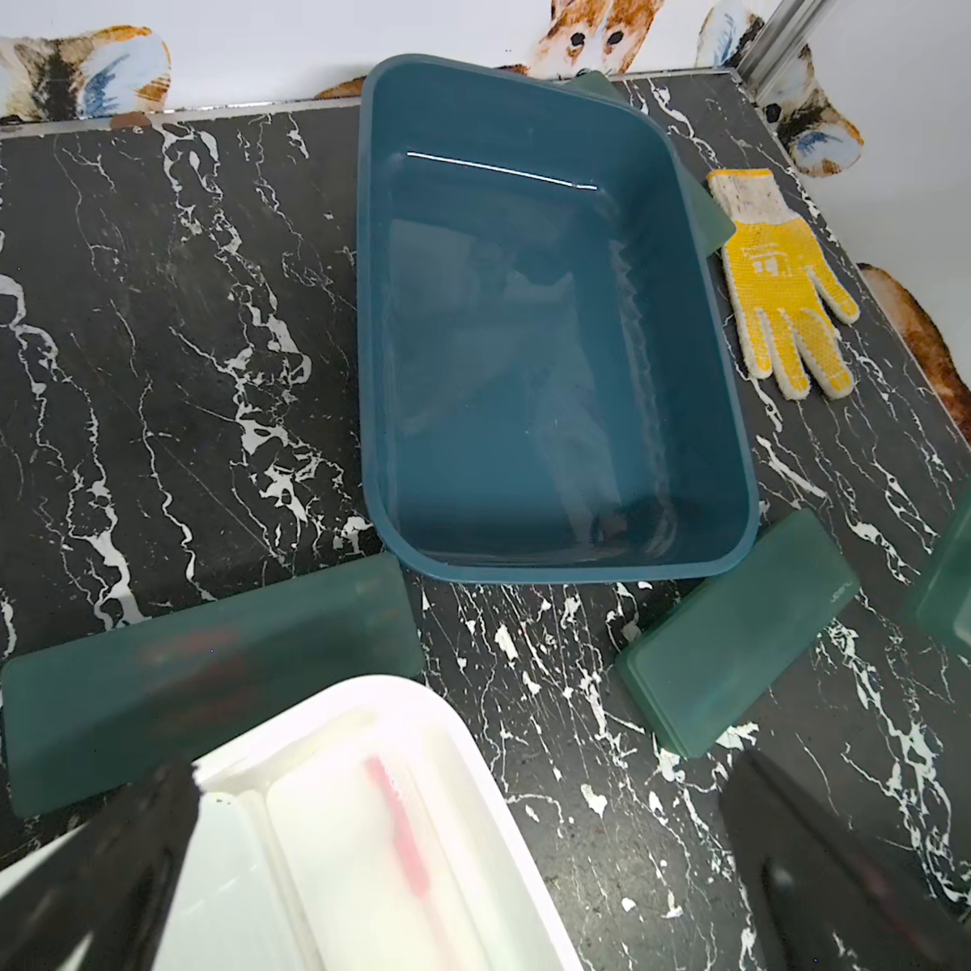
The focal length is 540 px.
Prompt: gripper axis vs the blue bin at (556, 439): inside 2 in?
Response: no

